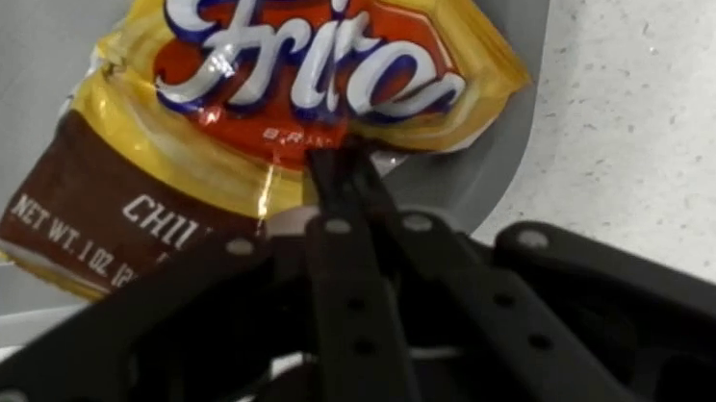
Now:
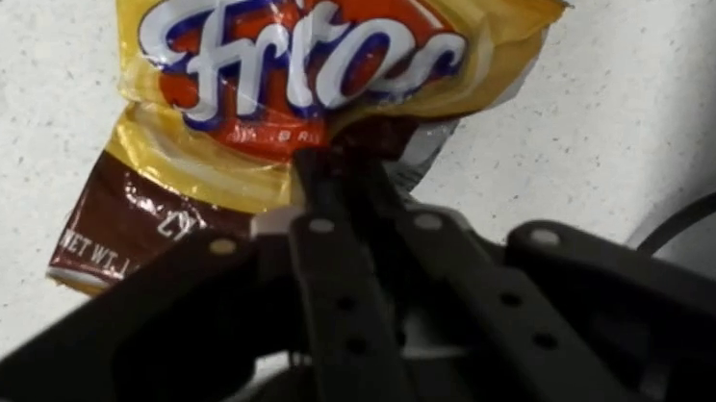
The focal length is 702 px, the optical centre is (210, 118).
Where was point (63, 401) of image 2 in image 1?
on the gripper
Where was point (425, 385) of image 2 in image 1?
on the gripper
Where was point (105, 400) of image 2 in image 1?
on the gripper
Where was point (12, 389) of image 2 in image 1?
on the gripper
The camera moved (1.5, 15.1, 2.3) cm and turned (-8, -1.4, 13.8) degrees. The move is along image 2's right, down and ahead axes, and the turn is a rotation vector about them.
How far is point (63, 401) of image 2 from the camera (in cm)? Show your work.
In image 1: it moves with the camera, so can't triangulate
Estimated depth ≈ 8.5 cm
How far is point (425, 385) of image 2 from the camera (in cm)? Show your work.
In image 1: it moves with the camera, so can't triangulate
Estimated depth ≈ 8.9 cm
